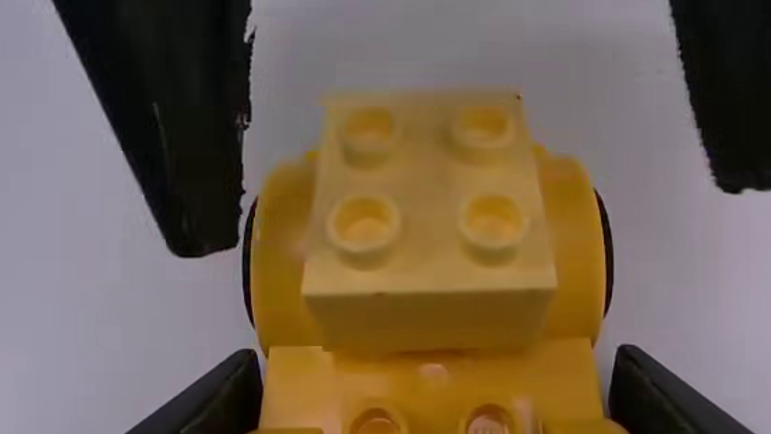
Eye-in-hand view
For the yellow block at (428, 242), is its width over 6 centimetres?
no
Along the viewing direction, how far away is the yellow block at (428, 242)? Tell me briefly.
Close to 7 centimetres.
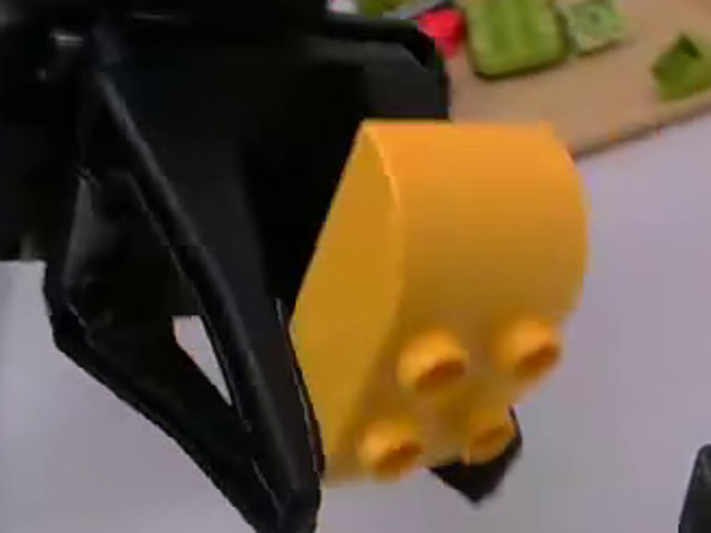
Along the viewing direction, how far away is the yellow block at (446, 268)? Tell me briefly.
Close to 10 centimetres.
